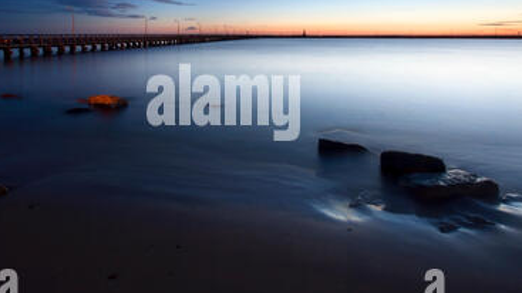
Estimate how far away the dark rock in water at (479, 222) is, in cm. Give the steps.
Endpoints: (466, 219), (495, 224)
Actual span ≈ 34.7 cm
Apparent span = √((495 − 466)² + (224 − 219)²) = 29 px
Focal length ≈ 370 px
Distance from the camera = focal length × actual span ÷ apparent span = 370 × 34.7 ÷ 29 = 442.7 cm
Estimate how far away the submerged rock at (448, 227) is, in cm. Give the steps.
Endpoints: (436, 228), (459, 225)
Actual span ≈ 25.7 cm
Apparent span = √((459 − 436)² + (228 − 225)²) = 23 px
Distance from the camera = focal length × actual span ÷ apparent span = 370 × 25.7 ÷ 23 = 413.4 cm
